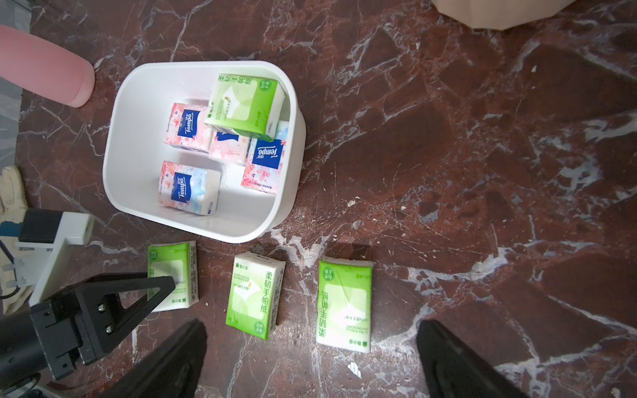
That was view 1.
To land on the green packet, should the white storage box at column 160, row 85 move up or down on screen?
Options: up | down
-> down
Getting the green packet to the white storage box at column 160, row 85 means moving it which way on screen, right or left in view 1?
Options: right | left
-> left
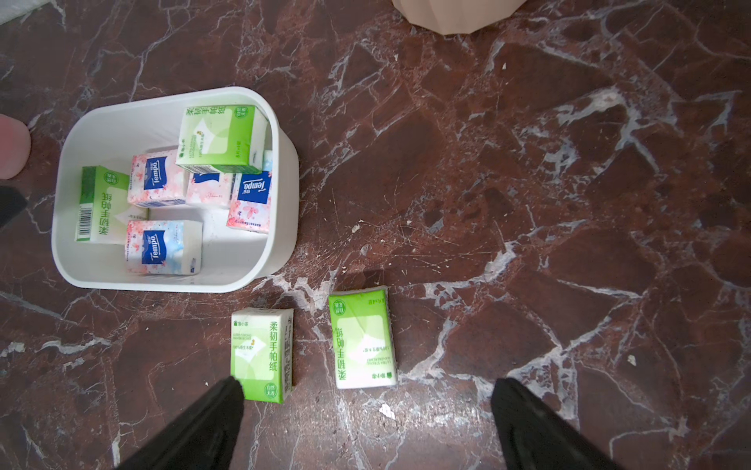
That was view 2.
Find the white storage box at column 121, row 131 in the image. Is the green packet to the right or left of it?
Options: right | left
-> right
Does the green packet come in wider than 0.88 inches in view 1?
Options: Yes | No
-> Yes
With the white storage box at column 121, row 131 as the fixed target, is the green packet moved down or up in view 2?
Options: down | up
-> up
